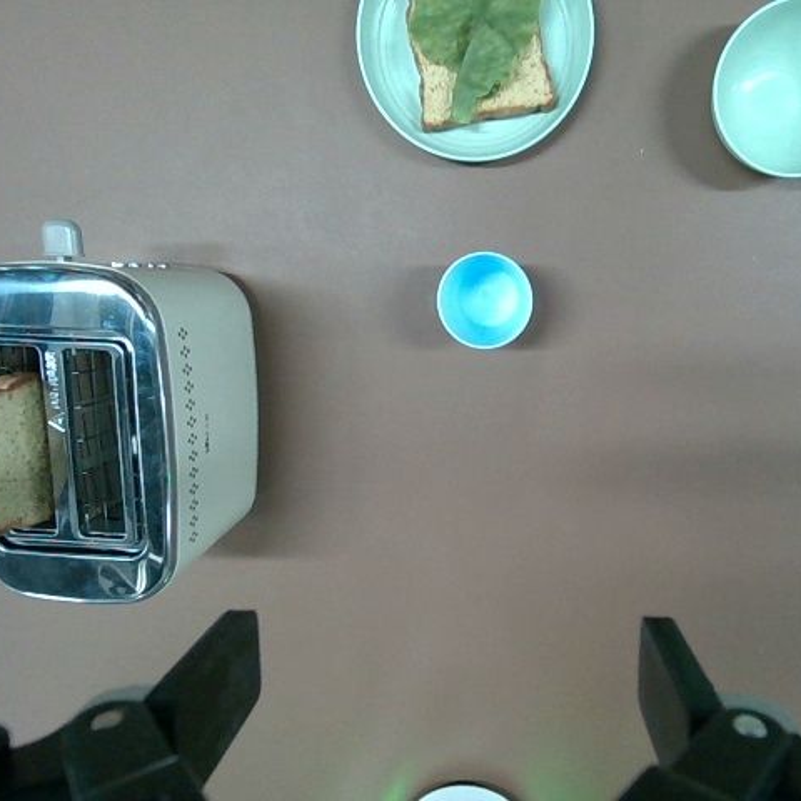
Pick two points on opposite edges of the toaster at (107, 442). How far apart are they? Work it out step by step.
True size ≈ 24.9 cm
Edge pixels: (100, 264), (114, 601)
Apparent size = √((114 − 100)² + (601 − 264)²) = 337 px
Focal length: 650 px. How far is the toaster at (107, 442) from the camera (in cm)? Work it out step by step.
Distance from the camera = focal length × true size / apparent size = 650 × 24.9 / 337 = 48.0 cm
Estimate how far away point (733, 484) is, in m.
0.63
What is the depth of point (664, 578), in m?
0.65
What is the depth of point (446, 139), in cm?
56.7
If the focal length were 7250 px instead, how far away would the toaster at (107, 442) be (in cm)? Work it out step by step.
Distance from the camera = focal length × true size / apparent size = 7250 × 24.9 / 337 = 535.7 cm
